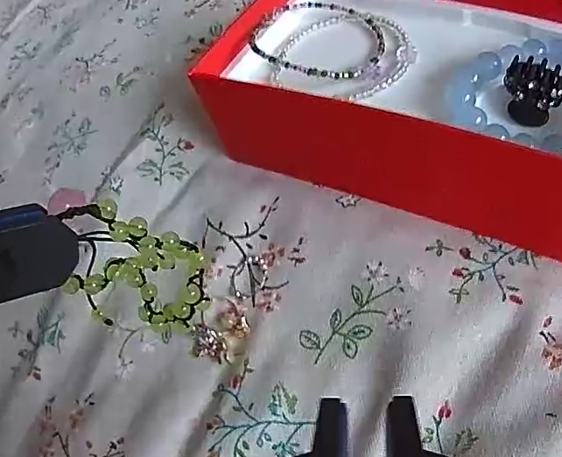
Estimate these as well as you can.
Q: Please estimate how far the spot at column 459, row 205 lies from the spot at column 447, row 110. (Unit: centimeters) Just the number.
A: 3.6
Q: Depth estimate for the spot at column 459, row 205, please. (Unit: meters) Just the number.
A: 0.192
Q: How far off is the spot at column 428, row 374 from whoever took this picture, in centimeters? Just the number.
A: 17.7
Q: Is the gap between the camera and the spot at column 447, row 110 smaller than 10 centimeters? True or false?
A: False
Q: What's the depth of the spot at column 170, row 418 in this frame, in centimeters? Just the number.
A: 20.0
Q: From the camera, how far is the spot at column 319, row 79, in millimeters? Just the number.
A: 225
